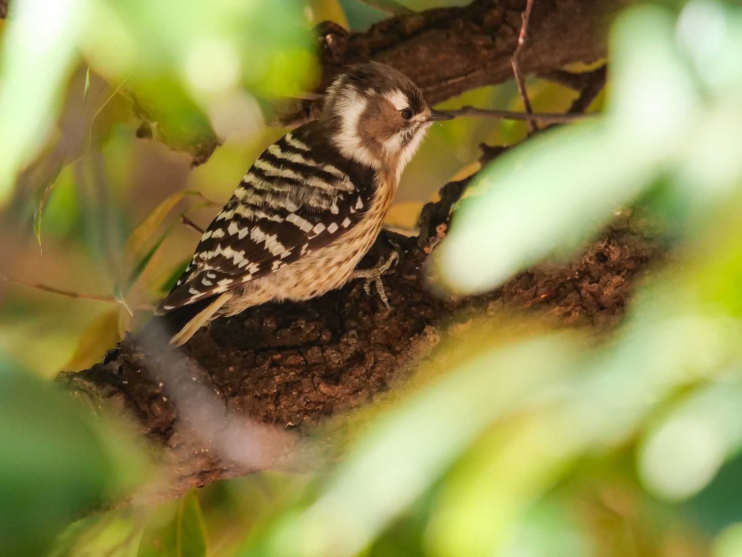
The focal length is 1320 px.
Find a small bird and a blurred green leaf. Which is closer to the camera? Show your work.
Small bird: pixel (307, 205), depth ≈ 45.6 cm
Blurred green leaf: pixel (580, 162), depth ≈ 27.4 cm
Compare the depths: 27.4 < 45.6
Closer: blurred green leaf
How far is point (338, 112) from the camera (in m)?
0.48
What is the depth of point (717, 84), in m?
0.27
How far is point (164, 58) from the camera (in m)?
0.26
